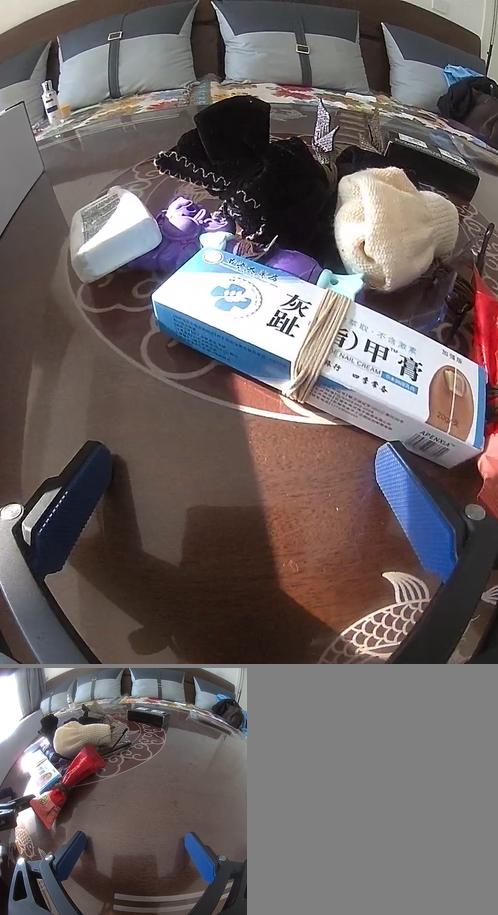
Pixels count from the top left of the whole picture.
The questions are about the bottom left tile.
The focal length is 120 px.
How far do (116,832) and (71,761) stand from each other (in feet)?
0.485

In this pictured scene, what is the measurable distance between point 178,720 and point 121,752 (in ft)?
0.842

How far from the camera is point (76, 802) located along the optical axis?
140 millimetres

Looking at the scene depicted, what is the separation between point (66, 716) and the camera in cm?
41.8

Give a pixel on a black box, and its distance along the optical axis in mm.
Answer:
[148,715], 239 mm

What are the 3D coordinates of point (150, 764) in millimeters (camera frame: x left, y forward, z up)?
(-40, 169, 41)

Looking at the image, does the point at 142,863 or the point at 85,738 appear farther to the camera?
the point at 85,738

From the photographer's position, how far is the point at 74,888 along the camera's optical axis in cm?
8.1

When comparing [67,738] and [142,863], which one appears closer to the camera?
[142,863]

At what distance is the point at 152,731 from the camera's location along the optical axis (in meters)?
0.235

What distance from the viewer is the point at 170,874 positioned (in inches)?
3.31

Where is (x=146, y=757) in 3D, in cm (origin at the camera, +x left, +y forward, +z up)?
(-3.6, 17.9, 5.4)

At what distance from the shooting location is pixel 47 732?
0.623ft

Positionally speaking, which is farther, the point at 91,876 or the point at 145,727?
the point at 145,727

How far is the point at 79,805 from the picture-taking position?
13.7 centimetres

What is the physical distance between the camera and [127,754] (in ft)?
0.608

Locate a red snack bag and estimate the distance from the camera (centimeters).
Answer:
(68, 783), 13.2 centimeters

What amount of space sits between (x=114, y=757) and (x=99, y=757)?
29 millimetres

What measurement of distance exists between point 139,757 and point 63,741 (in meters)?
0.131
